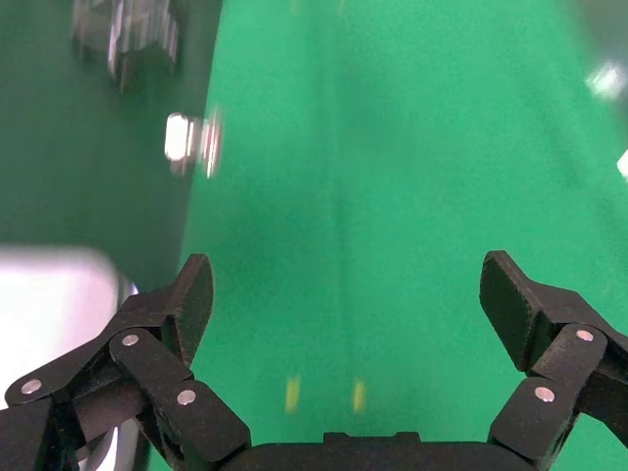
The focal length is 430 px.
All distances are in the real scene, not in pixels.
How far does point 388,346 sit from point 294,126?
0.902 feet

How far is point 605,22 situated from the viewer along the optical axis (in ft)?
1.994

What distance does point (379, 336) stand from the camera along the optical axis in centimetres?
41.0

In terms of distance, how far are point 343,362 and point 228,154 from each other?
26.7 cm

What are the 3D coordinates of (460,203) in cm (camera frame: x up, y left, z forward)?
(3.5, -16.3, 47.3)

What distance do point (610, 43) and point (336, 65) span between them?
389 mm

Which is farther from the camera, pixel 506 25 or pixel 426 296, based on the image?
pixel 506 25

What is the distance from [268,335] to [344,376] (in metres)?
0.082

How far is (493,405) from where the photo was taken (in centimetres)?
38.2

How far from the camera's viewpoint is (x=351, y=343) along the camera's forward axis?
407mm

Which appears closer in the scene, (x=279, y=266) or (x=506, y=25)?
(x=279, y=266)

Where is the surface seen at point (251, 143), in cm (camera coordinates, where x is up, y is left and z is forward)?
(10.7, 7.3, 50.2)

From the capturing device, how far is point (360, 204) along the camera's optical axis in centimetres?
47.0

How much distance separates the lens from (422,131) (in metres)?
0.514

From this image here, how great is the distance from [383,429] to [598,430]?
0.629ft

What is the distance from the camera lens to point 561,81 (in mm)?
559

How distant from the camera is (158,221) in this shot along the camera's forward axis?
18.39 inches

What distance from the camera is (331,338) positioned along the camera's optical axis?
41.0cm

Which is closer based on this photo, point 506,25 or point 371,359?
point 371,359

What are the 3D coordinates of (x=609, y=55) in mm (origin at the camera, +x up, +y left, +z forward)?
(247, -406, 578)

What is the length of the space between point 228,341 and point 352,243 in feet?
0.523
